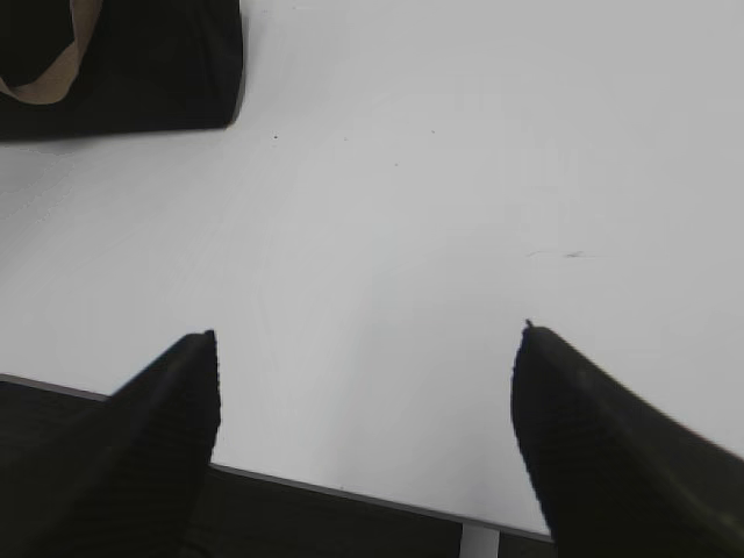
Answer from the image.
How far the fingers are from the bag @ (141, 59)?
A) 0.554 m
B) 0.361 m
B) 0.361 m
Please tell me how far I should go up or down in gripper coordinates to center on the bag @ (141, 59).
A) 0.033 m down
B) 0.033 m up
B) 0.033 m up
